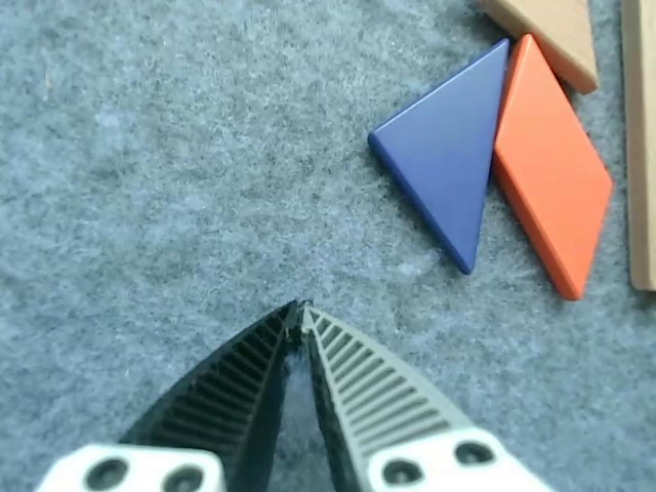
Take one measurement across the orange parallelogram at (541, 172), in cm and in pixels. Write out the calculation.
Actual span ~ 2.7 cm
Edge pixels: (504, 193), (591, 145)
Span in the image = sqrt((591 - 504)**2 + (193 - 145)**2) = 99 px
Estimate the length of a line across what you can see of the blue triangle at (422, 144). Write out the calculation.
Actual span ~ 3.4 cm
Edge pixels: (369, 136), (494, 157)
Span in the image = sqrt((494 - 369)**2 + (157 - 136)**2) = 127 px
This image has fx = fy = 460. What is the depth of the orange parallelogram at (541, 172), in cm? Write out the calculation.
Distance = focal length * actual span / span in the image = 460 * 2.7 / 99 = 12.5 cm
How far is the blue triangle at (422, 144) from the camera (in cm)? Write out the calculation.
Distance = focal length * actual span / span in the image = 460 * 3.4 / 127 = 12.3 cm
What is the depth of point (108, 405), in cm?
12.9
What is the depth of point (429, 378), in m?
0.13
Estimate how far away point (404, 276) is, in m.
0.13
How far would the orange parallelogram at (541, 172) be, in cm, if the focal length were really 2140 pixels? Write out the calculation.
Distance = focal length * actual span / span in the image = 2140 * 2.7 / 99 = 58.4 cm
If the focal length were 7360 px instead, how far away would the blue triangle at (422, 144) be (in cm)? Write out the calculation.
Distance = focal length * actual span / span in the image = 7360 * 3.4 / 127 = 197.0 cm
